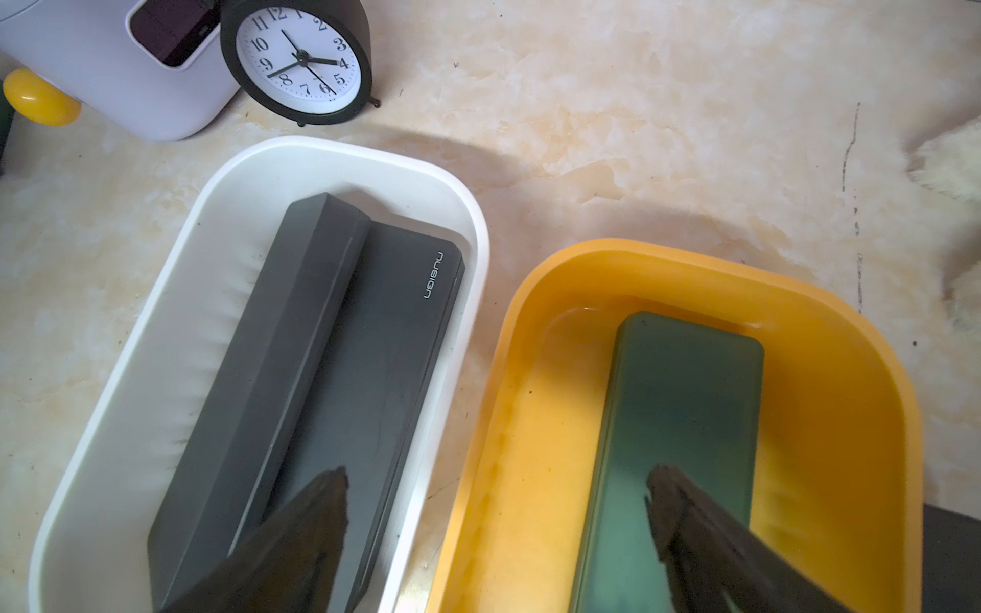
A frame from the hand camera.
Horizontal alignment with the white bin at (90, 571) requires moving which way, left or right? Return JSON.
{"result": "left"}
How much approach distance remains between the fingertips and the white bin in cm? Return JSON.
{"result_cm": 2.6}
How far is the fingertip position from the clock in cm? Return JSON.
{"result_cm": 27.2}
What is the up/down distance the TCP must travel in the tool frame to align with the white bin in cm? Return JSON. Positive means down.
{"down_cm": 8.8}
